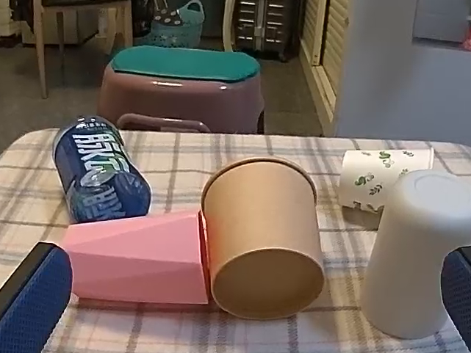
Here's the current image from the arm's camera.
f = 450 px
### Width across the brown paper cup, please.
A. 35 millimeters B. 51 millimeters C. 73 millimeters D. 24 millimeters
C

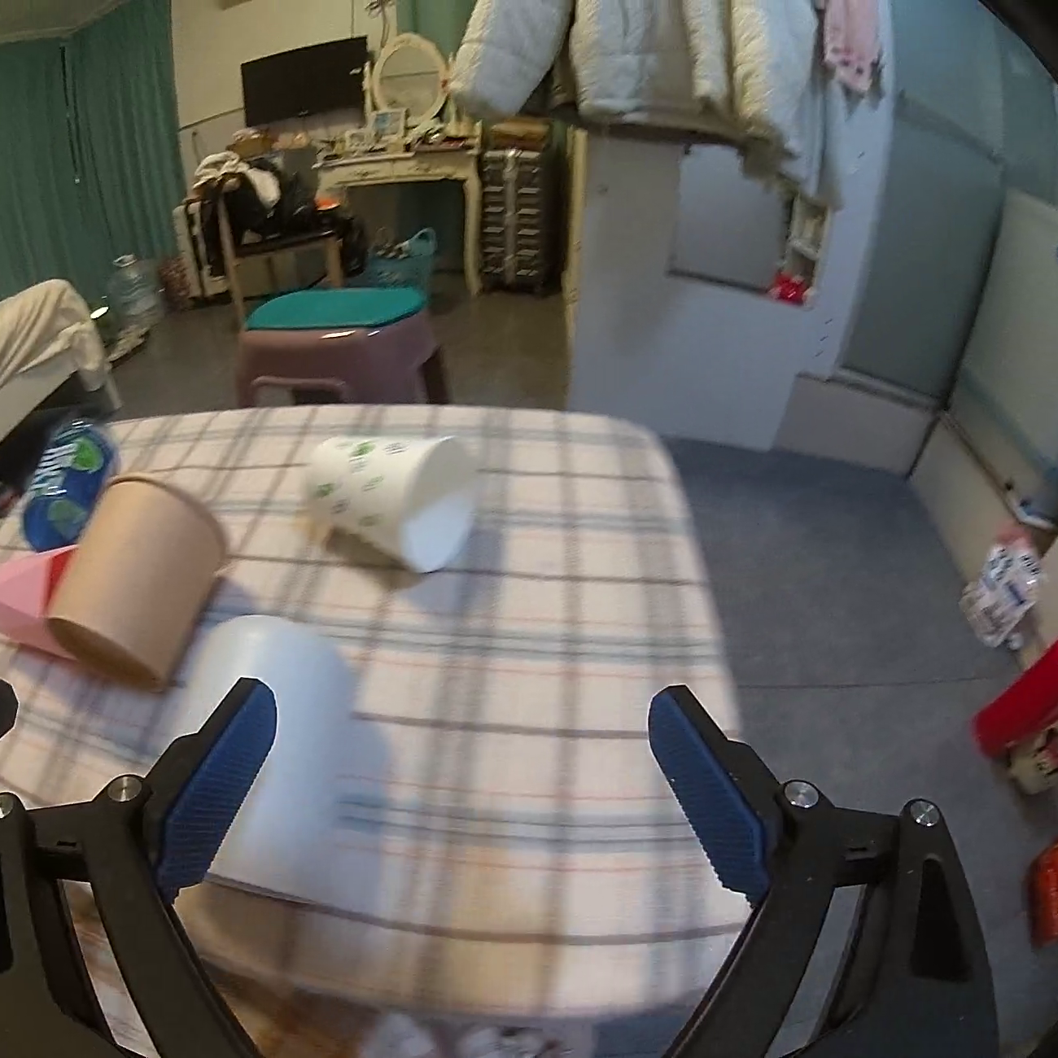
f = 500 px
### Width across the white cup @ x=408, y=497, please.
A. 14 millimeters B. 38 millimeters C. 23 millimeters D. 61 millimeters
D

